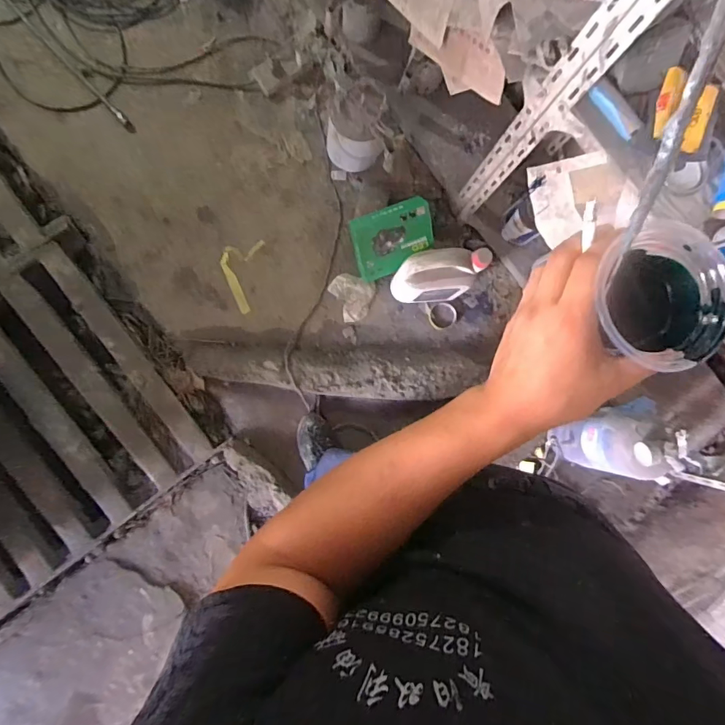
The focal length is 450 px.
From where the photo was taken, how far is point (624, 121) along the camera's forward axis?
79.4 cm

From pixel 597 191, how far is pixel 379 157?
63.0 centimetres

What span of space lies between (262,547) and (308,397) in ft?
3.229

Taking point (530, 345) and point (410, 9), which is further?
point (410, 9)

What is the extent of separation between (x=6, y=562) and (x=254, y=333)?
2.820ft

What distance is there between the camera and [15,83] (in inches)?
52.96

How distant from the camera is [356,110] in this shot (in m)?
1.182

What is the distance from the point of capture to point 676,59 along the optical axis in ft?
2.570

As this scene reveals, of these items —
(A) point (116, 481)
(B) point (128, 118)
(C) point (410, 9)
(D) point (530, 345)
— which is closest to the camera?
(D) point (530, 345)

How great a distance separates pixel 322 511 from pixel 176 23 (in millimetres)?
1678

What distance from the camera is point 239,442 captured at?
1.274m

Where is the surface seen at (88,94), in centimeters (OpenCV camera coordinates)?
(-84.4, -82.5, 137.6)

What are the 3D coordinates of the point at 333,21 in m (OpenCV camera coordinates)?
(-0.082, -0.957, 1.253)

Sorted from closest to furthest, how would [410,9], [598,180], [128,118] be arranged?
[598,180]
[410,9]
[128,118]

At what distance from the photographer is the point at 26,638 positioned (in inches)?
46.83

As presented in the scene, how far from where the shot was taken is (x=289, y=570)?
0.303m

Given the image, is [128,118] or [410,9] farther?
[128,118]

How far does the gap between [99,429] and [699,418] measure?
1852mm

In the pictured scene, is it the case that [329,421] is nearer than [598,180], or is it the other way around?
[598,180]

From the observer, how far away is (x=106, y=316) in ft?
4.328

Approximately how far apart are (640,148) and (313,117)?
0.980 m

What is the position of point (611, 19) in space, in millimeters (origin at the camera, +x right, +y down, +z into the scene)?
(368, -507, 659)

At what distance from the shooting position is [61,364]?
48.12 inches
